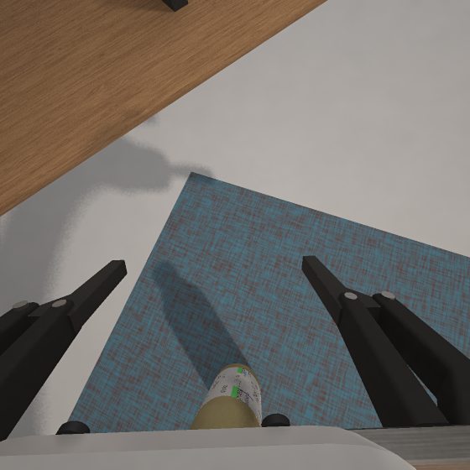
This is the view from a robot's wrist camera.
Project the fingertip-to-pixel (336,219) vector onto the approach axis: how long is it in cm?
16.9 cm

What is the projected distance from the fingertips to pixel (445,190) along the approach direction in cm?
17.6 cm

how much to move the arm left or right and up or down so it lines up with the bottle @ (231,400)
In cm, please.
right by 0.9 cm, down by 11.5 cm

